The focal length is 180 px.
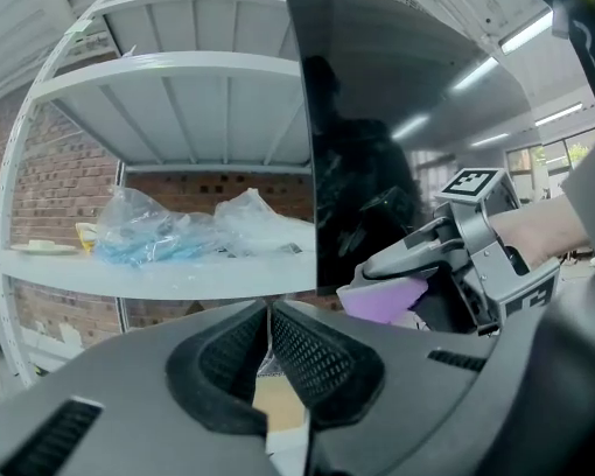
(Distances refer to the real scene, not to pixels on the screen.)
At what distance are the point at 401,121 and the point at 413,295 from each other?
0.867ft

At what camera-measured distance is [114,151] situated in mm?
452

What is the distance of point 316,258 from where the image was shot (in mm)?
235

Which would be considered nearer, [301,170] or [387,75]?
[387,75]

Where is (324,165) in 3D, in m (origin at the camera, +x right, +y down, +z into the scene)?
(0.038, -0.095, 0.221)

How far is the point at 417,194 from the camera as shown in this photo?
10.19 inches

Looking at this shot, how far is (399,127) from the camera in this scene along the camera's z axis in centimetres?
24.2

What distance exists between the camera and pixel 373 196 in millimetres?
242

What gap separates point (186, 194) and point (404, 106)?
0.95 metres

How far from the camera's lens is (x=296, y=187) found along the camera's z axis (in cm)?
103.3

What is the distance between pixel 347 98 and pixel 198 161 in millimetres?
790

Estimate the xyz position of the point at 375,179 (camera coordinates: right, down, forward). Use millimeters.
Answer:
(114, -82, 240)

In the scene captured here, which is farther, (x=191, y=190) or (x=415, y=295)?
(x=191, y=190)

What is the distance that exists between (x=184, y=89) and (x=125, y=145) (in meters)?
0.45

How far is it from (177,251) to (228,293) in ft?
0.32

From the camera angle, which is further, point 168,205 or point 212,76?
point 168,205

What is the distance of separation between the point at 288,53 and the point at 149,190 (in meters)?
0.98

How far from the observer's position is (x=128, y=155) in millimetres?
529

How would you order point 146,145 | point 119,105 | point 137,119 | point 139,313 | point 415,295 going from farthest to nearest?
point 139,313, point 146,145, point 137,119, point 119,105, point 415,295

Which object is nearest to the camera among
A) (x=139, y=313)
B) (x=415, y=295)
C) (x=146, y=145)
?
(x=415, y=295)

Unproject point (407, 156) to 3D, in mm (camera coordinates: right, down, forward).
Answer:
(183, -124, 250)

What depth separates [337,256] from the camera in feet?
0.78

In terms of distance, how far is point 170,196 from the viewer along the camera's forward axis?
0.76 metres
